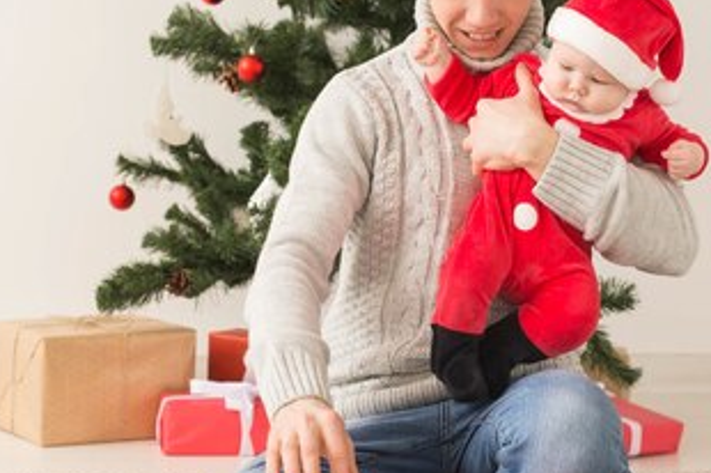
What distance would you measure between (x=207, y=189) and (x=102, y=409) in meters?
0.38

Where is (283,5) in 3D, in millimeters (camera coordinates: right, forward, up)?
(-110, 2742, 349)

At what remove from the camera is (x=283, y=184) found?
2611 mm

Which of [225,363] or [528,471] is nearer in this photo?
[528,471]

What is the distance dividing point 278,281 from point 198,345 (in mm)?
1504

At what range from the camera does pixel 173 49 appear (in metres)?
2.75

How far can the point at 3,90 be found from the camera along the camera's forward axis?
10.2 feet

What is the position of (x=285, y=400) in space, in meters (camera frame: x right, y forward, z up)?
(-0.06, 1.61, -0.15)

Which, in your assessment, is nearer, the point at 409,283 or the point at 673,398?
the point at 409,283

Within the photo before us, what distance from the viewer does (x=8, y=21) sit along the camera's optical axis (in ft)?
10.1

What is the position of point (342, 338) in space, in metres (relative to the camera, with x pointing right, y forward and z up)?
(-0.01, 1.91, -0.11)

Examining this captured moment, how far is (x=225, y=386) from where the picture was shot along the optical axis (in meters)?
2.67

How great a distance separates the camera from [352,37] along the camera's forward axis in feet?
9.62

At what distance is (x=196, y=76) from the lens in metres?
2.98

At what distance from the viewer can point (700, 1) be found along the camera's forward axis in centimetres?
330

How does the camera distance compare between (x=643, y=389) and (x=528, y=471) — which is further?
(x=643, y=389)

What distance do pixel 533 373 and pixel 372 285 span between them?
0.19 meters

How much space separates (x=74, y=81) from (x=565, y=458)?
5.24 feet

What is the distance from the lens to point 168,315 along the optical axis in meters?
3.17

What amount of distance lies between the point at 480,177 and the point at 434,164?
2.0 inches

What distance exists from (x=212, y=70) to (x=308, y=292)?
41.8 inches
